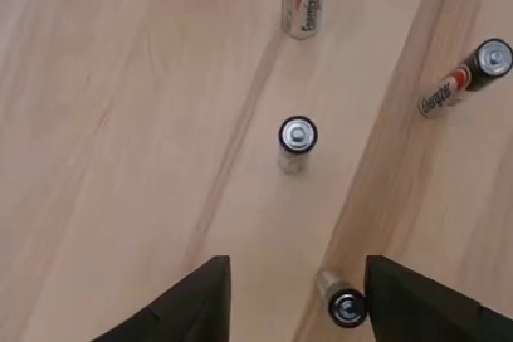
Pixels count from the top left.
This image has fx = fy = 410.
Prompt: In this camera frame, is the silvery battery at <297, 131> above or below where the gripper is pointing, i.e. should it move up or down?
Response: Up

